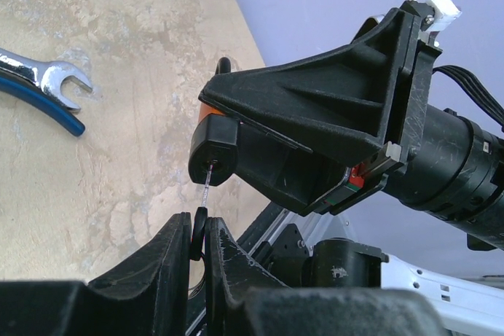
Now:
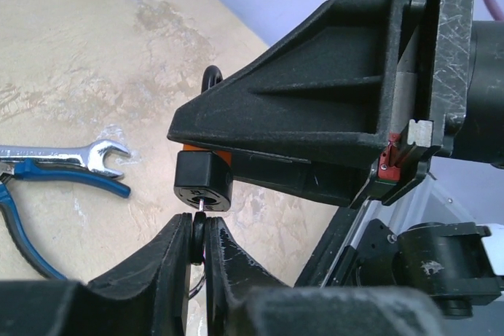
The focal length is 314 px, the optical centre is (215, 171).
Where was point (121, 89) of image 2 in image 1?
[98, 12]
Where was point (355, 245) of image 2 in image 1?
[271, 242]
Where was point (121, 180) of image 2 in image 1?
[76, 115]
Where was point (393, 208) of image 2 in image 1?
[307, 217]
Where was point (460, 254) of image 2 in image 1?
[361, 272]
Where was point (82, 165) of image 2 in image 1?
[35, 82]
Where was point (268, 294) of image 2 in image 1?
on the gripper
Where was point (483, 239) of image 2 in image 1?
[382, 263]
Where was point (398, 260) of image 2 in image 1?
[310, 263]
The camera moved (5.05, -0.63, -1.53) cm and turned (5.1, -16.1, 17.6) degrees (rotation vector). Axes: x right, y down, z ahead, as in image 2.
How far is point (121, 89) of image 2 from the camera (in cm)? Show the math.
In image 1: (98, 12)
Lens distortion: small
With the camera's turn undone = (98, 12) rotated by (-5.1, 16.1, -17.6) degrees = (159, 81)
Shift in x = 159 − 121 = 38 px
Pixels from centre = 159 − 215 = -56 px
Depth = (focal length × move right − pixels from centre × move ahead) ÷ shift = (314 × 5.05 − (-56) × (-1.53)) ÷ 38 = (1585.7 − 85.68) ÷ 38 = 1500.02 ÷ 38 = 39.5 cm
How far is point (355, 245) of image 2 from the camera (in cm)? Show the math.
In image 1: (271, 242)
Lens distortion: small
With the camera's turn undone = (271, 242) rotated by (-5.1, 16.1, -17.6) degrees = (398, 243)
Shift in x = 398 − 355 = 43 px
Pixels from centre = 398 − 215 = 183 px
Depth = (focal length × move right − pixels from centre × move ahead) ÷ shift = (314 × 5.05 − 183 × (-1.53)) ÷ 43 = (1585.7 − (-279.99)) ÷ 43 = 1865.69 ÷ 43 = 43.4 cm
